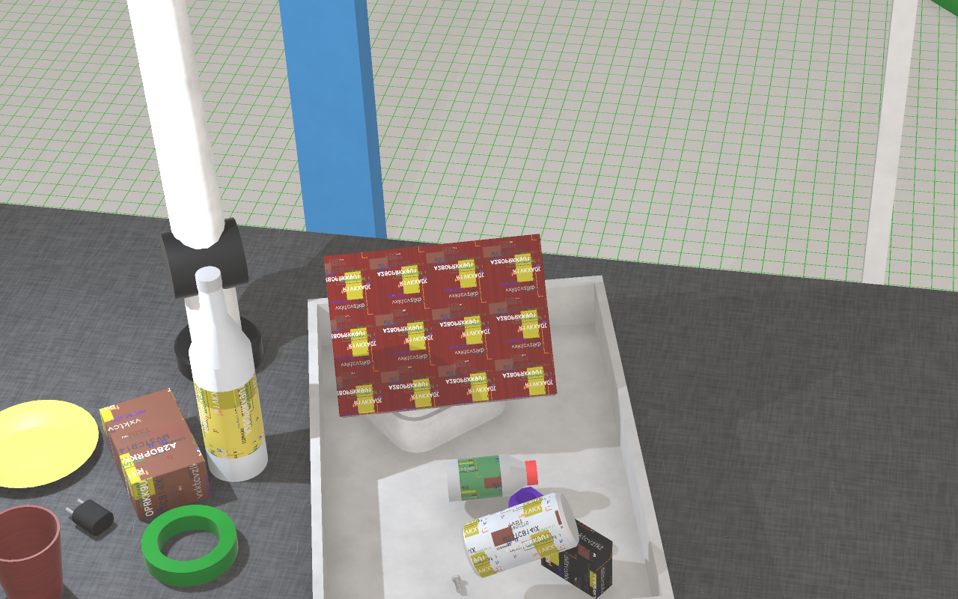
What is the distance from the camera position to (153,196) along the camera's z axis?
4420 millimetres

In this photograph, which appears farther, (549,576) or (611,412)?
(611,412)

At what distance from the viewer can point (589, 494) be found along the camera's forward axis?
7.532ft

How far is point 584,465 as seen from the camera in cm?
233.7

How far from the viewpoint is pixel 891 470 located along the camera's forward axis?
231.2cm

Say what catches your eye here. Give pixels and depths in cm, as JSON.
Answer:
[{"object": "box", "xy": [155, 453], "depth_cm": 229.9}, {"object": "plug", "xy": [91, 517], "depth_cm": 226.8}]

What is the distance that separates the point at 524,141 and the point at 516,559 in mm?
2533

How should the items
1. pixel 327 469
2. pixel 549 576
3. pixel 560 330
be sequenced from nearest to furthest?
1. pixel 549 576
2. pixel 327 469
3. pixel 560 330

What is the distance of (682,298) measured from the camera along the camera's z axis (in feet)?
8.528

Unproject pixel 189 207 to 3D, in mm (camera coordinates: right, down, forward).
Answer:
(-367, -117, 2358)

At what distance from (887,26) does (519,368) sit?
2.908 m

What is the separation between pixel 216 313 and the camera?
2.205m

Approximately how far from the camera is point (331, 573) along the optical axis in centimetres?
220.7

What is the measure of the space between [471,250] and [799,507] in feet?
1.682

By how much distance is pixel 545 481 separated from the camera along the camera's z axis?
2.317 meters

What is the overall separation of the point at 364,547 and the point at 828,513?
0.564 meters

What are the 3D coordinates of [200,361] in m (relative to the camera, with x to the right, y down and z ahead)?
(-0.334, 0.074, 2.231)

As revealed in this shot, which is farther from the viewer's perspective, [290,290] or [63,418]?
[290,290]
